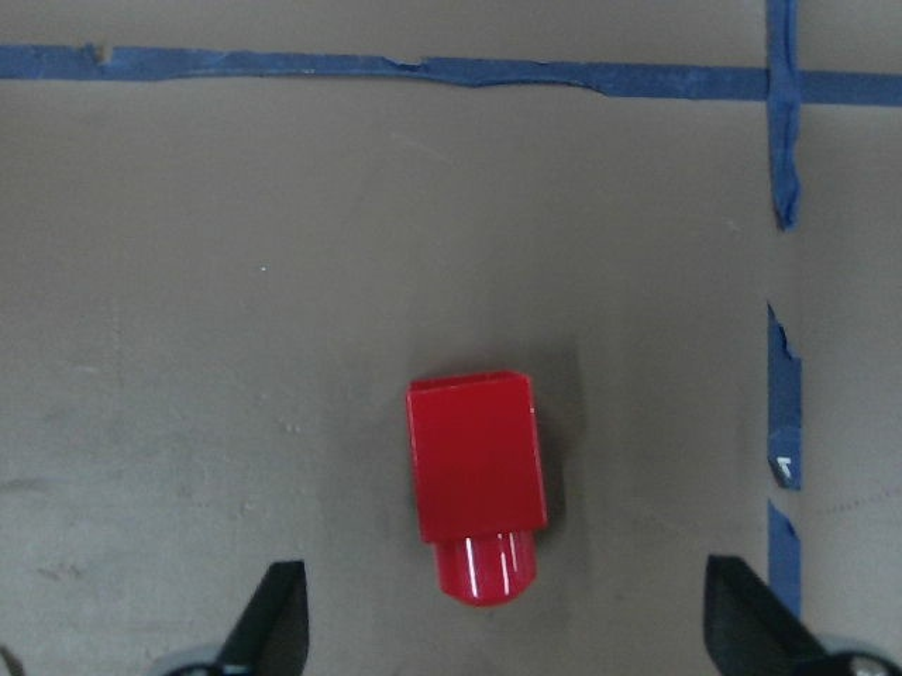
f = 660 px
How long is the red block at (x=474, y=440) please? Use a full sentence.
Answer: In real life, the red block at (x=474, y=440) is about 5.7 cm long.
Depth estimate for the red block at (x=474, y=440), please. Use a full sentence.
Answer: The estimated depth of the red block at (x=474, y=440) from the camera is 15.9 cm.
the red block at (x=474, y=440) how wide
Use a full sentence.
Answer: The real width of the red block at (x=474, y=440) is roughly 3.0 cm.
